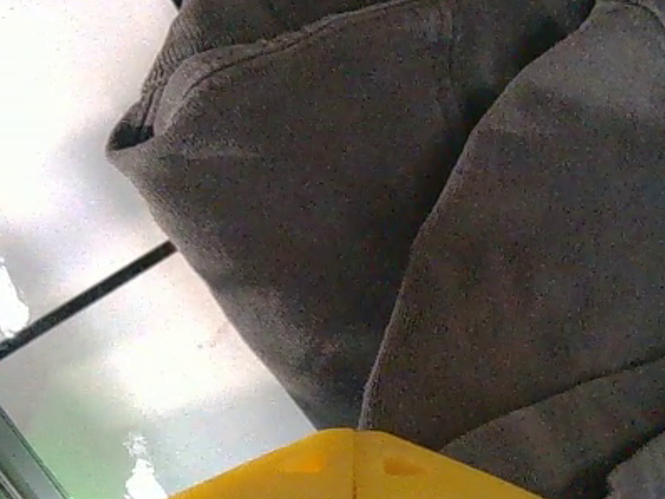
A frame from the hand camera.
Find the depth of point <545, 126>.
18.1cm
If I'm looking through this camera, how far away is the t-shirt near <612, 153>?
18.9cm
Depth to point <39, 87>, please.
16.9cm
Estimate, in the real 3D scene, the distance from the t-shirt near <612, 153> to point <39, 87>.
15.8cm
